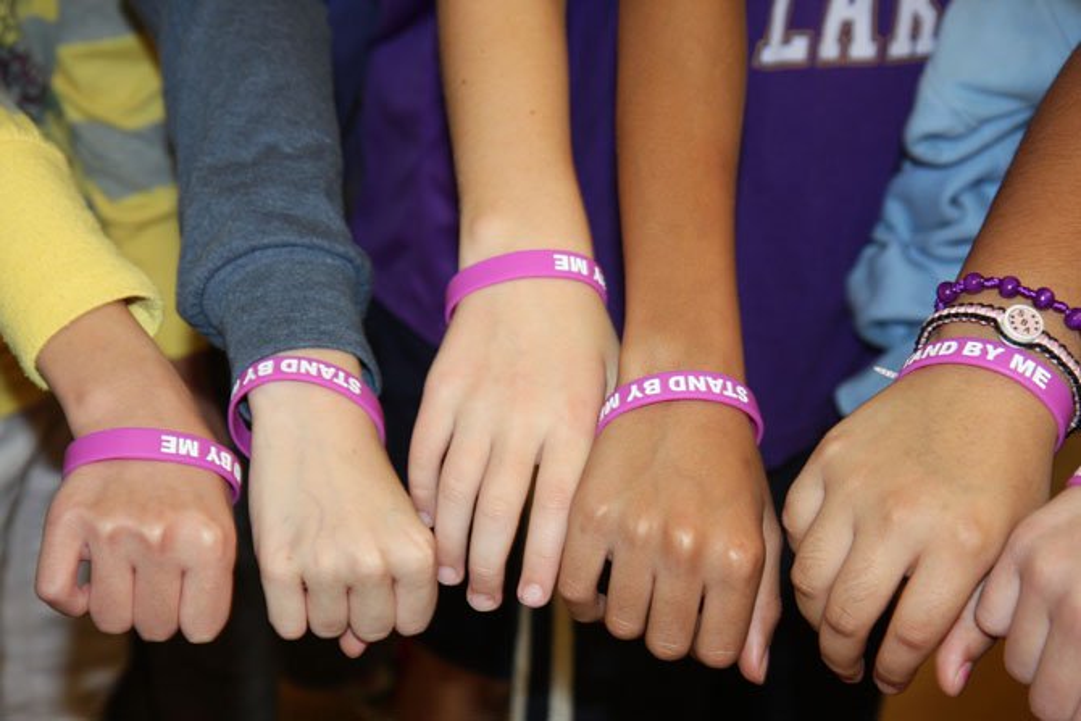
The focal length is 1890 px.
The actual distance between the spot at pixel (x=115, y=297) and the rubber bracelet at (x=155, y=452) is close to 7 cm.
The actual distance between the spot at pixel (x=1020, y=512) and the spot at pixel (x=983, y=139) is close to 20 cm.
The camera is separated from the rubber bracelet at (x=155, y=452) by 69 cm.
